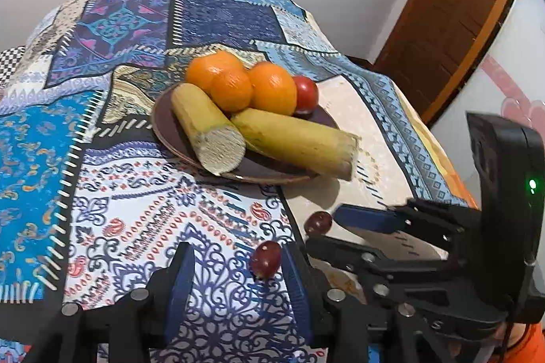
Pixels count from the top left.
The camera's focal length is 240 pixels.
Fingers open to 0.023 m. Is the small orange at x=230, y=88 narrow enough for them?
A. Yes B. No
B.
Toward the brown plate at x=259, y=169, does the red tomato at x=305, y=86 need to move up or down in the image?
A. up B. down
B.
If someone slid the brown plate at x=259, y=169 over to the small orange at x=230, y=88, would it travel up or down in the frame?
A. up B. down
A.
